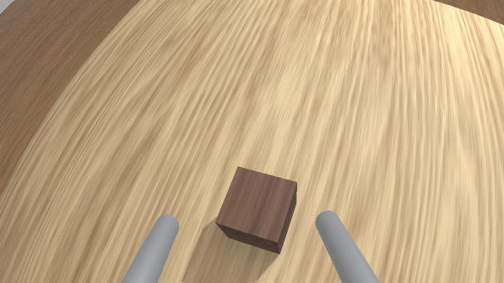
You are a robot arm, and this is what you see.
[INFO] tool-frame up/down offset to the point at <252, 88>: Up: 6.5 cm.
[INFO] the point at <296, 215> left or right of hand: Right.
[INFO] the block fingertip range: 3.4 cm.
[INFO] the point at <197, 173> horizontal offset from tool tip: Left: 4.2 cm.
